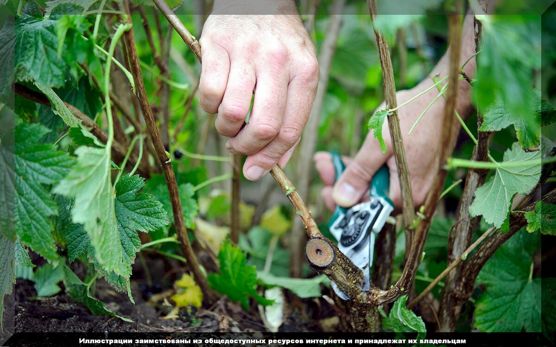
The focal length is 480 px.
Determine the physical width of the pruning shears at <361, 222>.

~0.051 m.

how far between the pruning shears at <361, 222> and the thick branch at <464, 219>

~0.093 m.

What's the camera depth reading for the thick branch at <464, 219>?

~0.439 m.

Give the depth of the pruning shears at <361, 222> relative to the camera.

~0.469 m.

